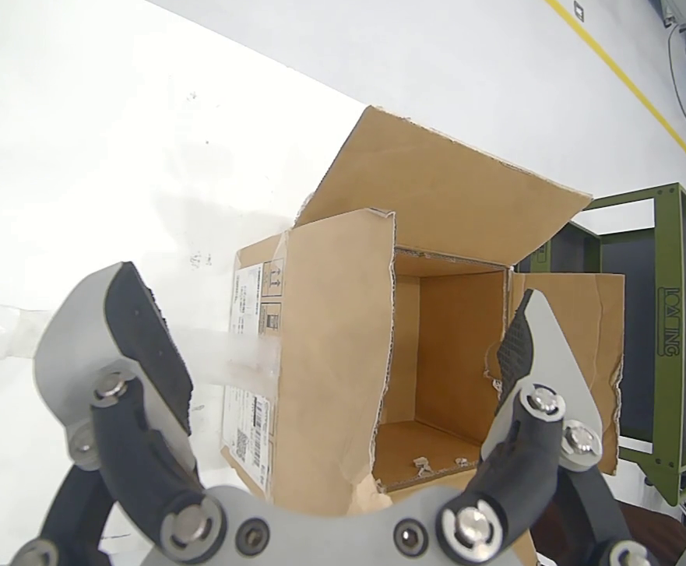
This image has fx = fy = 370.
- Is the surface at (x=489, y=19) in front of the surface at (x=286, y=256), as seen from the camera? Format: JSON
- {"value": false}
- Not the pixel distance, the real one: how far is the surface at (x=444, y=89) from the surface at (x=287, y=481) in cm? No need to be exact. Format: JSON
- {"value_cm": 171}
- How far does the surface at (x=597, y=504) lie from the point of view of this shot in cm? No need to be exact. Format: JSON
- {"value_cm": 8}
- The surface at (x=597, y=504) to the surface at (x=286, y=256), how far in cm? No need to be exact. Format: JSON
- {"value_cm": 26}
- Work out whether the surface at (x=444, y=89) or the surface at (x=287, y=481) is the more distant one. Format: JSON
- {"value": "surface at (x=444, y=89)"}
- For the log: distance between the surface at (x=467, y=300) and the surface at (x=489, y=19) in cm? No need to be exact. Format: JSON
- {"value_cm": 194}
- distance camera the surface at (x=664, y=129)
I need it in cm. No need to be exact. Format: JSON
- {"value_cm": 325}
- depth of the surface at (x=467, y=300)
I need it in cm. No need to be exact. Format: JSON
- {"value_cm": 52}
